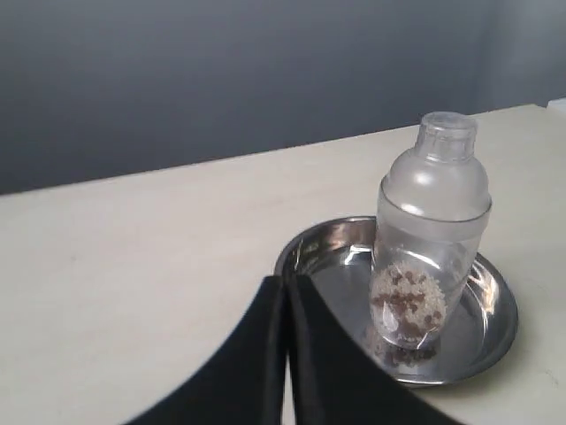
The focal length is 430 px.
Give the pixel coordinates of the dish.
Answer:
[491,310]

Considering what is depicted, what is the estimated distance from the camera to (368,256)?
0.510 metres

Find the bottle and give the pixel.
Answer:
(432,240)

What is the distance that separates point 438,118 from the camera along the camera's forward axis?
0.332 metres

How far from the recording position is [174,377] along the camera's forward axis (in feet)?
1.243
